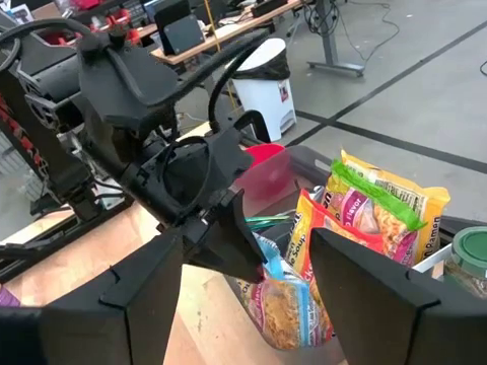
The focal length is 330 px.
The fingertips would draw level with the packet at pixel (427, 199) after a forward move of seventeen centimetres.
Ignoring sideways offset, the green-lidded jar at pixel (486, 263) is ahead of the fingertips along the gripper's pointing direction by twelve centimetres.
The sideways correction needed to align the end effector with the green-lidded jar at pixel (486, 263) is twenty centimetres to the right.
